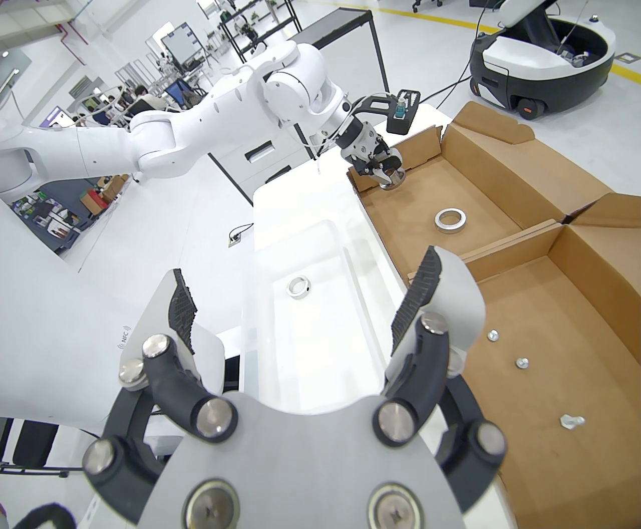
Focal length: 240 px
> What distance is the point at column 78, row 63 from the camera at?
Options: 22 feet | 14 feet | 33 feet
14 feet
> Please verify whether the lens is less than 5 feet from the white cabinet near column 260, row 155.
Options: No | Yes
Yes
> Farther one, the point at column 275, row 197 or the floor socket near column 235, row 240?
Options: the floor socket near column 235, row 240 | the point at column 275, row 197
the floor socket near column 235, row 240
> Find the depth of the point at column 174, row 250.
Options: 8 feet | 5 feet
8 feet
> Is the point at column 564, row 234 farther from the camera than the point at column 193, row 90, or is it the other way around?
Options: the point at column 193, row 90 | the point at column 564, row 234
the point at column 193, row 90
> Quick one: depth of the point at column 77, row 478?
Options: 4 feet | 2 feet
4 feet
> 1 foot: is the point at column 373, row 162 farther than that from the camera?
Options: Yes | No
Yes
